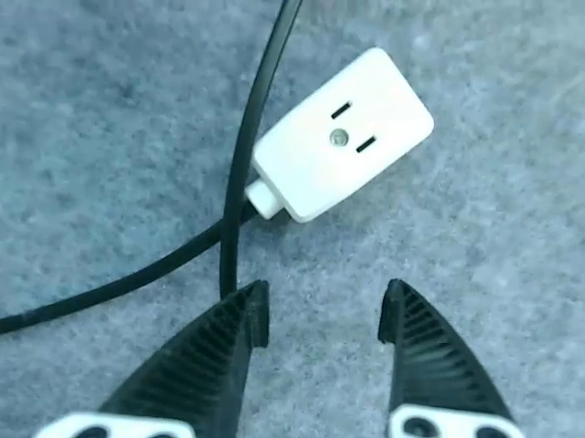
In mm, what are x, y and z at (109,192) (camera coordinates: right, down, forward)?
(-63, -9, 135)

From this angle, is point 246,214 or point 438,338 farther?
point 246,214

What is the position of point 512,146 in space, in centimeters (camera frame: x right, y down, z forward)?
(6.8, -2.4, 13.5)

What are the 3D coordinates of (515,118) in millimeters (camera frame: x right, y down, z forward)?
(69, -33, 134)

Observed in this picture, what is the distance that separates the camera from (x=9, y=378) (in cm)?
13.9

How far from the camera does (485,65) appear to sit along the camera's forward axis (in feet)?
0.435

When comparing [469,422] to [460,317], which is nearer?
[469,422]

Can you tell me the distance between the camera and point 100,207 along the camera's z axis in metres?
0.135

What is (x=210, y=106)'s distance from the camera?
132mm

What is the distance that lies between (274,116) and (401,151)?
4.3 centimetres

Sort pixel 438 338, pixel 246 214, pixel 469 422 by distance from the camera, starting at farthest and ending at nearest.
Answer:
pixel 246 214 → pixel 438 338 → pixel 469 422

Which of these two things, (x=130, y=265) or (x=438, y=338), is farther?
(x=130, y=265)

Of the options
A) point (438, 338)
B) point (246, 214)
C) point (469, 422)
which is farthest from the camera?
point (246, 214)

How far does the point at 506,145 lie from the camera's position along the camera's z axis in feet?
0.443

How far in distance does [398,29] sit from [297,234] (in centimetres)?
7.3

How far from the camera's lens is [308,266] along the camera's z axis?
0.138 meters

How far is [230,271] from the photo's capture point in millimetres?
119

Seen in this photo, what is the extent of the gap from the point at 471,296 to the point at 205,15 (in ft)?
0.412

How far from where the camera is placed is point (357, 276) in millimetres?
138

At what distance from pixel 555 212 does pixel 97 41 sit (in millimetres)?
158

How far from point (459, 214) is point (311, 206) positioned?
54 mm

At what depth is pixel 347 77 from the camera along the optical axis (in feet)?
0.376
